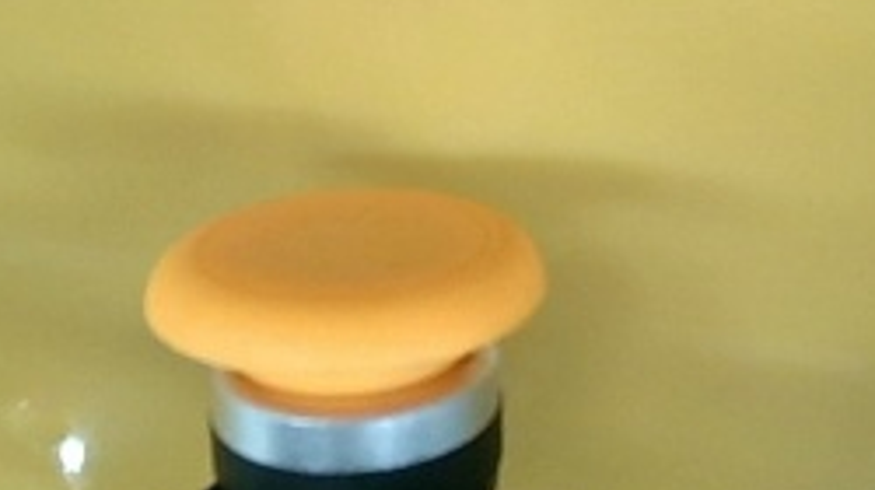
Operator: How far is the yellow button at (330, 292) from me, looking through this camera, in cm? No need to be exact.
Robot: roughly 13 cm
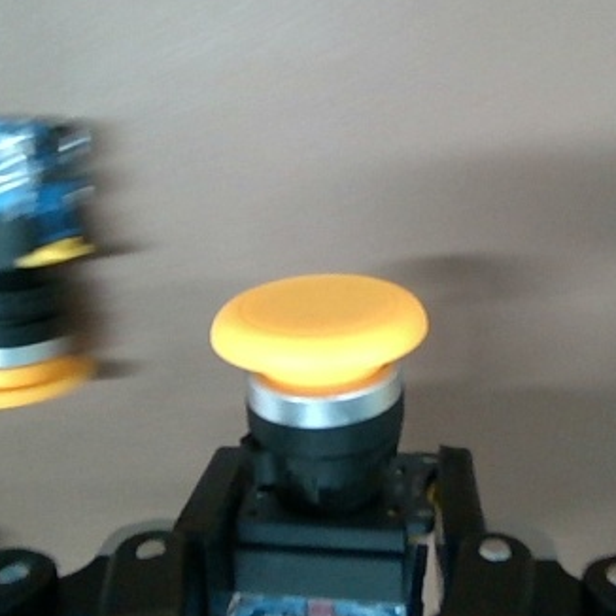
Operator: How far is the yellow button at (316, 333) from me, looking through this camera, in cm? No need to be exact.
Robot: roughly 12 cm
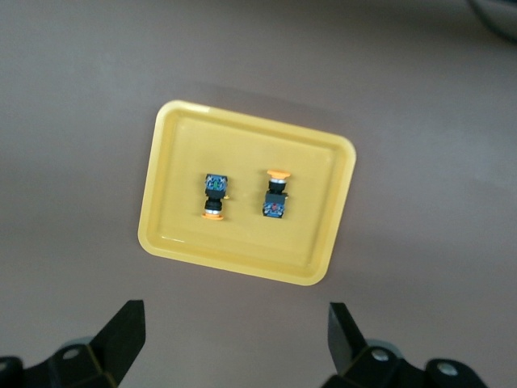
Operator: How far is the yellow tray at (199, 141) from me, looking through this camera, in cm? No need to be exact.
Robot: roughly 54 cm
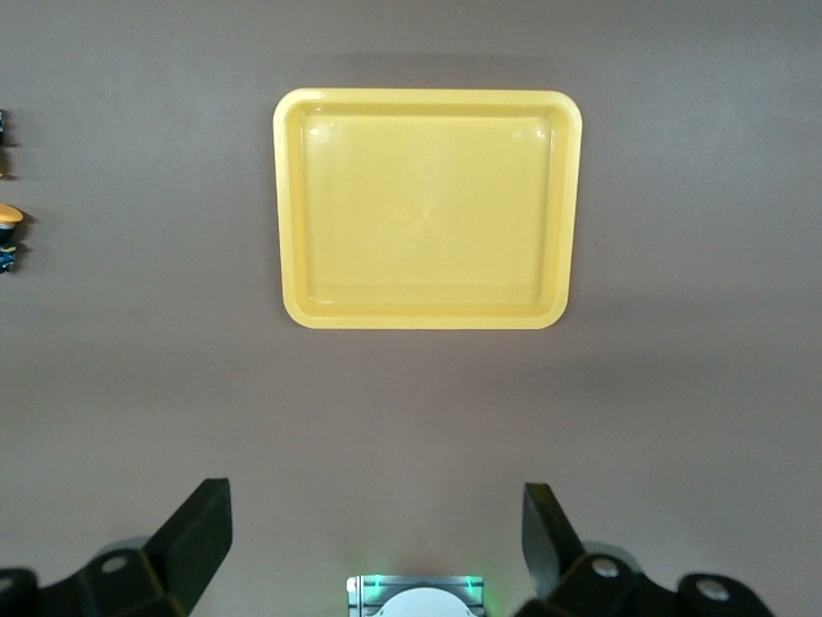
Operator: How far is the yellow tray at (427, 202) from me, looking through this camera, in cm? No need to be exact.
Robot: roughly 58 cm
